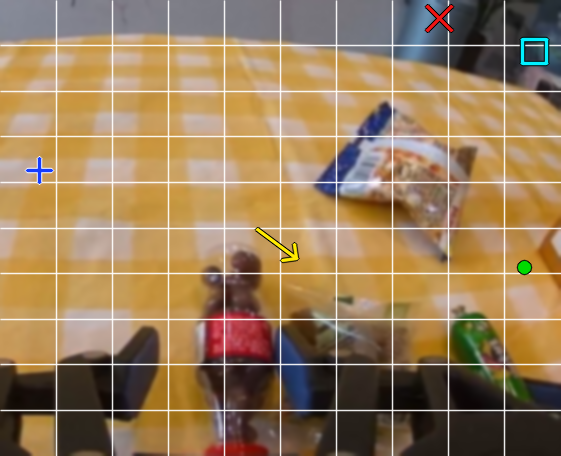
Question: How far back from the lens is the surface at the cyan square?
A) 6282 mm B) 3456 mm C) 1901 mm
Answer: C)

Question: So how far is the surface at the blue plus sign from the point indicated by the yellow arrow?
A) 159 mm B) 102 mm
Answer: A)

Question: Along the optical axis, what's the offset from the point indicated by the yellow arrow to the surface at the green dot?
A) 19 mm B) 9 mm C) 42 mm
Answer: C)

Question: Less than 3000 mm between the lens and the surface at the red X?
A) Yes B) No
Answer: A)

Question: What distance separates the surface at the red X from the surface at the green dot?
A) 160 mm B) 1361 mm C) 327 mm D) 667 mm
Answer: B)

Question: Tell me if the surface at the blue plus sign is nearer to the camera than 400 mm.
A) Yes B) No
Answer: A)

